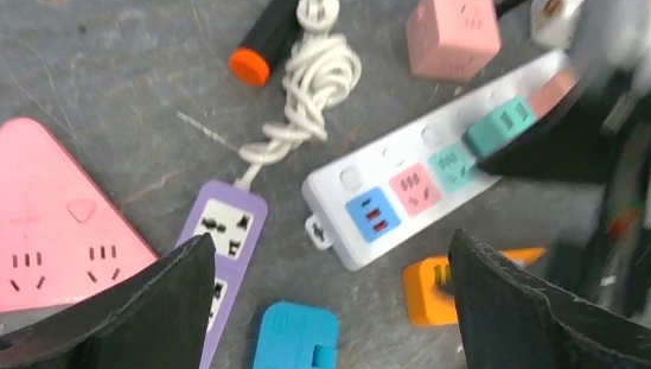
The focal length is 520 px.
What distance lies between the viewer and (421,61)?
0.451 m

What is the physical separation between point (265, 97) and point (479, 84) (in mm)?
211

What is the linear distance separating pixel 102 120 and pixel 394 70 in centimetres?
25.1

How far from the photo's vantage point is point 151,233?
36.7cm

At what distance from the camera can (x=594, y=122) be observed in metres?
0.241

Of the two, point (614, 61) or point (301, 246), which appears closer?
point (614, 61)

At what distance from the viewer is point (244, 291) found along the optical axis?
0.371 m

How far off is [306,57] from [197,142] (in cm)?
10.7

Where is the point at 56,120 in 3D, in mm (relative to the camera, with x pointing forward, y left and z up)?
(375, 194, 46)

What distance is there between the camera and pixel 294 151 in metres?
0.417

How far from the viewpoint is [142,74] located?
1.325 ft

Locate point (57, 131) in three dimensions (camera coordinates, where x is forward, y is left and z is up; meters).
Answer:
(0.373, 0.192, 0.038)

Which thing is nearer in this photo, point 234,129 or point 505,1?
point 234,129

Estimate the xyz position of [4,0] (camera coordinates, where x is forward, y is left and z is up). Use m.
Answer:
(0.393, 0.244, 0.140)

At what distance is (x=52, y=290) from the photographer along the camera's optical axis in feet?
1.019

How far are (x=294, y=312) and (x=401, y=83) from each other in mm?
230

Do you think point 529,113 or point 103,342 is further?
point 529,113

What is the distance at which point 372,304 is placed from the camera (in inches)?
15.46

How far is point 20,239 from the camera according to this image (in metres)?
0.310

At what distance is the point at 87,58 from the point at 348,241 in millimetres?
242

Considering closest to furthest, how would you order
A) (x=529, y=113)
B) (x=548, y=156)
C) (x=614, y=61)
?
(x=614, y=61)
(x=548, y=156)
(x=529, y=113)

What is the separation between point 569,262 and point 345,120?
0.284 meters

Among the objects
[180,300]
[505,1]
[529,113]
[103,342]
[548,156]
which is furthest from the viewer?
[505,1]
